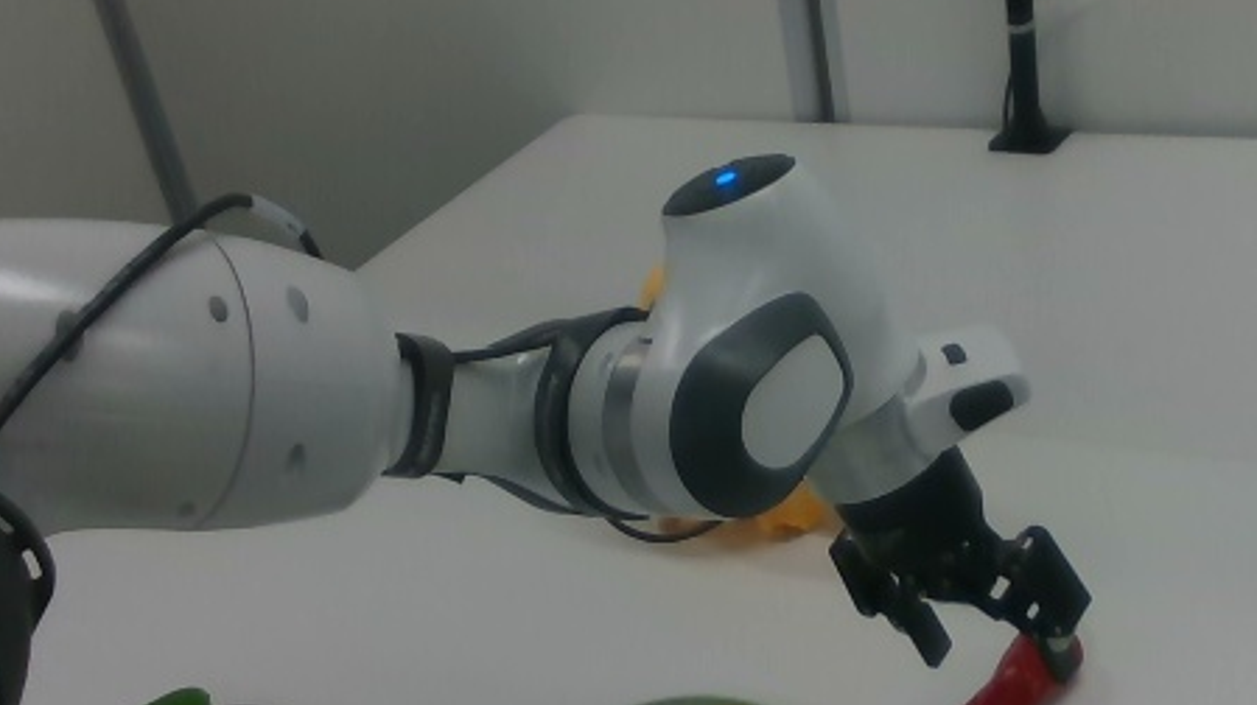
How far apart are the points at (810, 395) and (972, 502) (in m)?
0.16
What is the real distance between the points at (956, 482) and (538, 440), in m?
0.22
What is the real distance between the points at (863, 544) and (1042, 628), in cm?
11.0
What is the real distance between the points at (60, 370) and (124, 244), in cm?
5.6
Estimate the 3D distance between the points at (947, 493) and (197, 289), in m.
0.43
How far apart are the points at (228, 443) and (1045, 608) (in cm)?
46.8
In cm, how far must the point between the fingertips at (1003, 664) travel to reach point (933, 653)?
4.5
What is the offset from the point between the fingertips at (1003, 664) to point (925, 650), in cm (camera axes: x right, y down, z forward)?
-4.4, -0.7, 1.6
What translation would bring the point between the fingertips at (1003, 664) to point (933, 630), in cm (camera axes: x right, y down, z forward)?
-3.9, -1.8, 2.1
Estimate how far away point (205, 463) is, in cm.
58.4
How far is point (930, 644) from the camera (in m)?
1.01
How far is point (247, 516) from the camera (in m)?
0.61
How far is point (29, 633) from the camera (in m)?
0.52
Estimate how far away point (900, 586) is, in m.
0.95
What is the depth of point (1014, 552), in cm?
89.7
